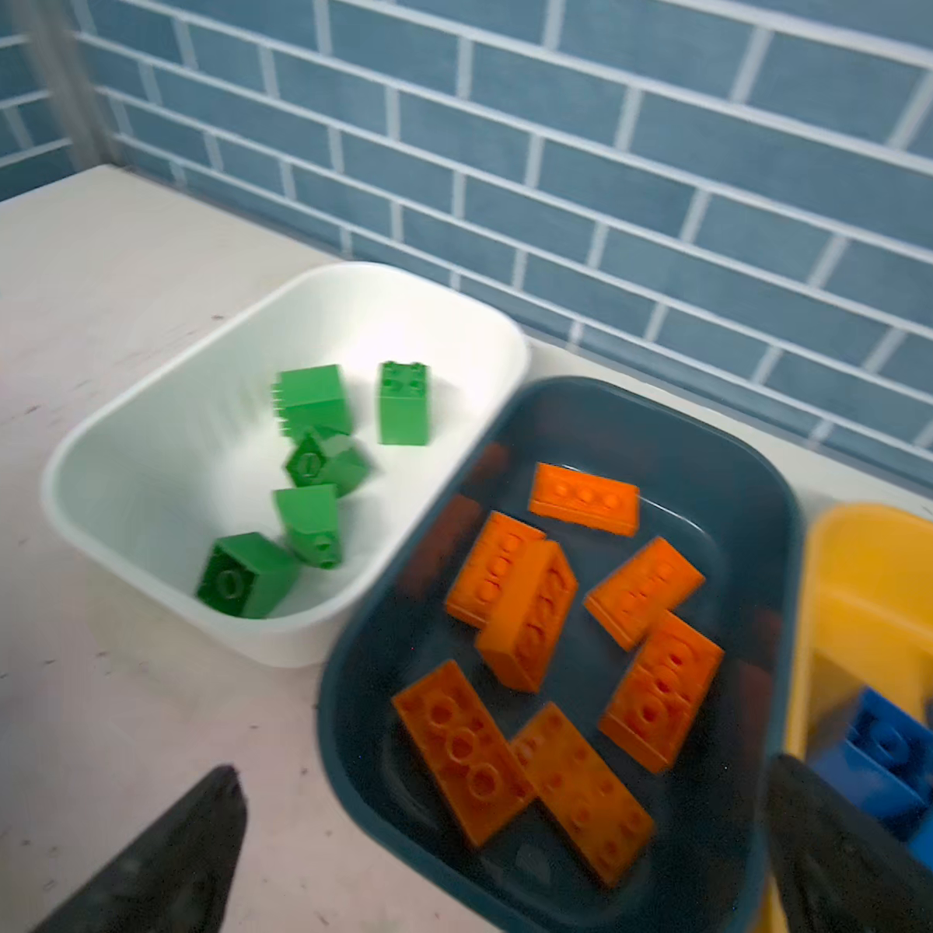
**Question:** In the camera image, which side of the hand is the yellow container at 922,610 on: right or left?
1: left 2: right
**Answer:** 2

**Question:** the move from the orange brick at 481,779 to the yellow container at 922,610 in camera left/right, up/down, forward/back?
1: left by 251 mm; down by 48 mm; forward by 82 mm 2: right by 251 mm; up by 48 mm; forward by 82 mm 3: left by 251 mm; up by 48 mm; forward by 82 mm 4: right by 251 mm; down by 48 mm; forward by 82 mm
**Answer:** 2

